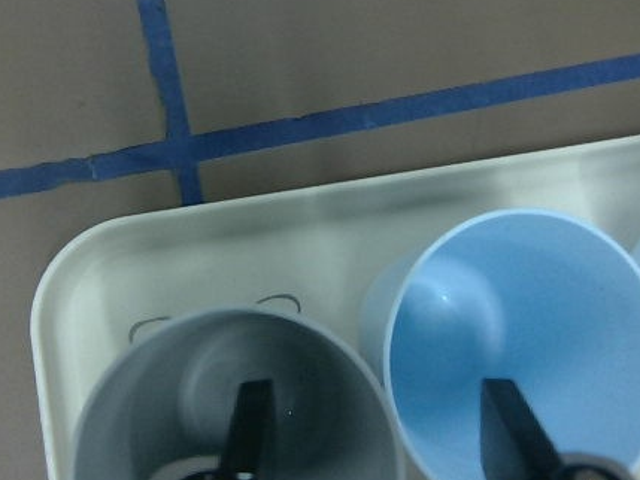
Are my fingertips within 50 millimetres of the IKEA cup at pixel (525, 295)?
nope
